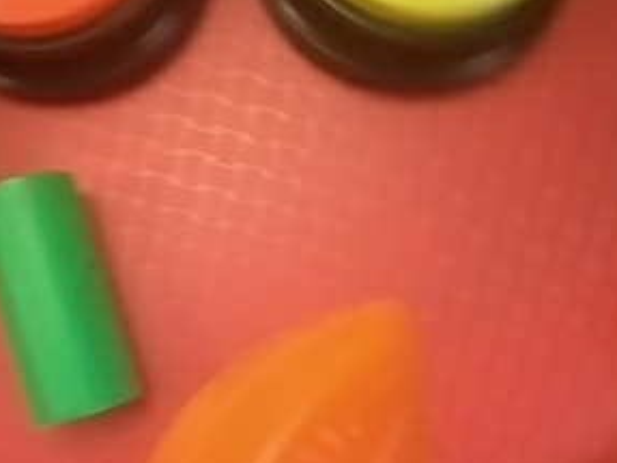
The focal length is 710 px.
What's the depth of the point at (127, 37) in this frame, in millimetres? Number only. 194
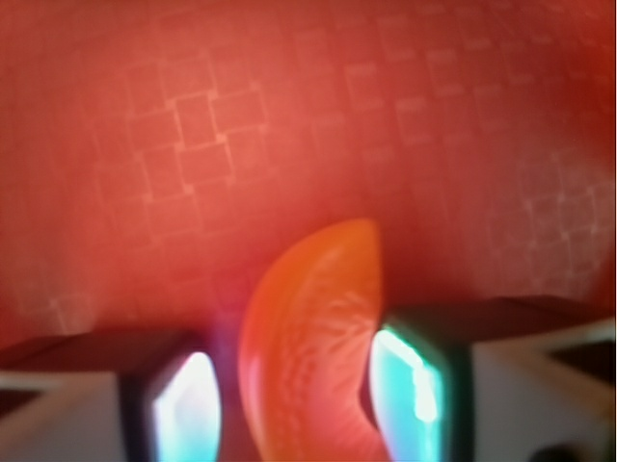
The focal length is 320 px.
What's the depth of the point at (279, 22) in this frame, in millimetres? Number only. 60
